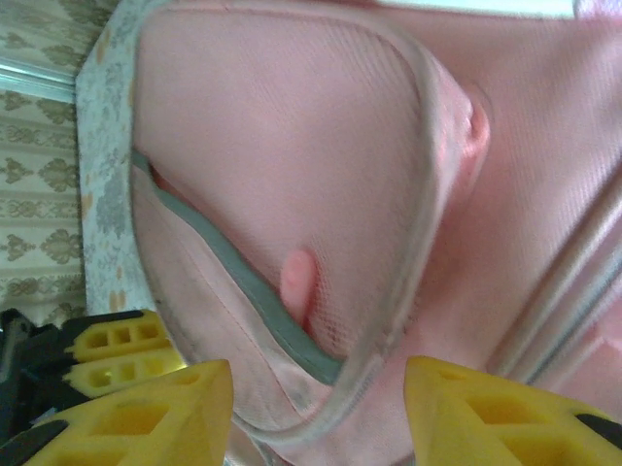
(1) How far away does the surface at [42, 356] sit from the point where this was shot? Report lengths in meters.
Solution: 0.181m
(2) What's the length of the vector from the surface at [138, 315] to the surface at [518, 388]? Report lengths in meters.
Solution: 0.196m
(3) How far is the surface at [42, 356] from the surface at [33, 65]? Report lengths in meters.
Solution: 0.753m
